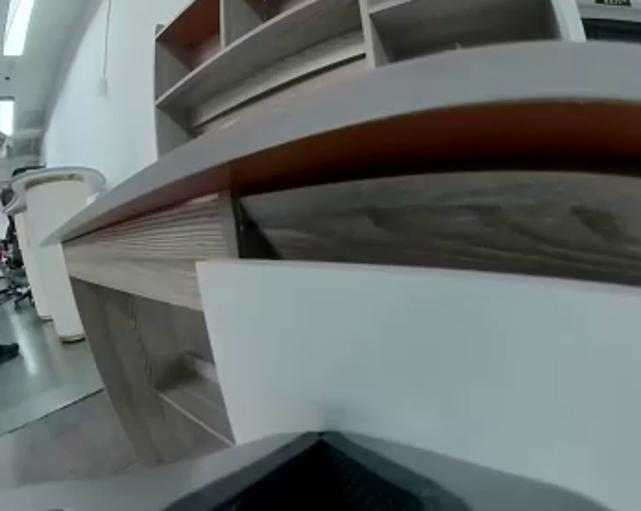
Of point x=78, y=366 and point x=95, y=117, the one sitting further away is point x=95, y=117.
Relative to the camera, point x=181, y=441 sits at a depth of 698 mm.
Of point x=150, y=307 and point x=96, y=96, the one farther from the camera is point x=96, y=96.
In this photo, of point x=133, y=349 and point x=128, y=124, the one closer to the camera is point x=133, y=349.
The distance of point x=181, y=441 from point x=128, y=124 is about 1375 mm.
